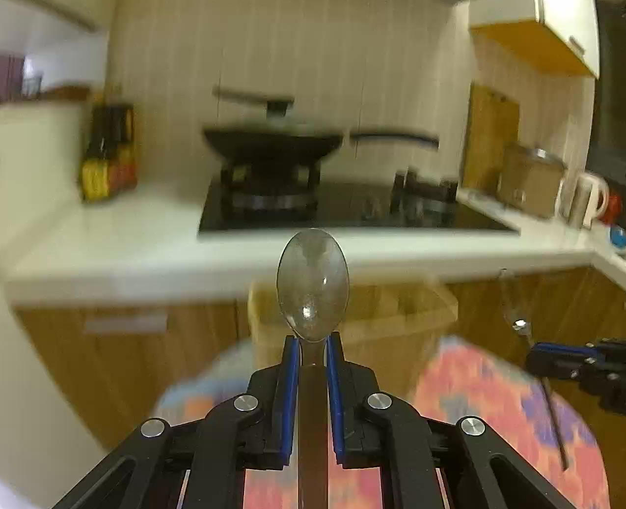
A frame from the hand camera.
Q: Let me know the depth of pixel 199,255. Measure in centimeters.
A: The camera is 39 centimeters from pixel 199,255.
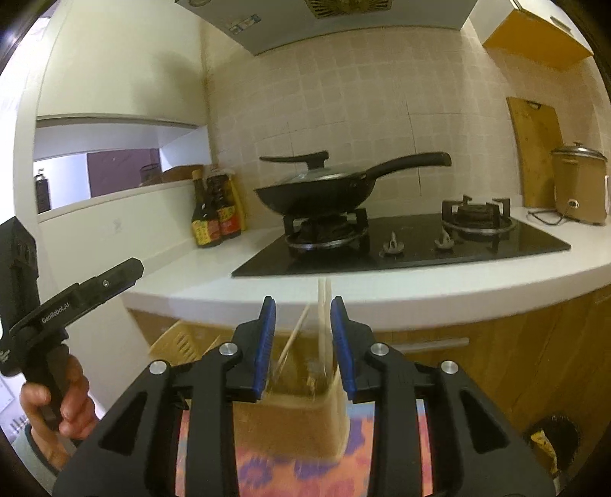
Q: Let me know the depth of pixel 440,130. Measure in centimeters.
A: The camera is 67 centimeters from pixel 440,130.
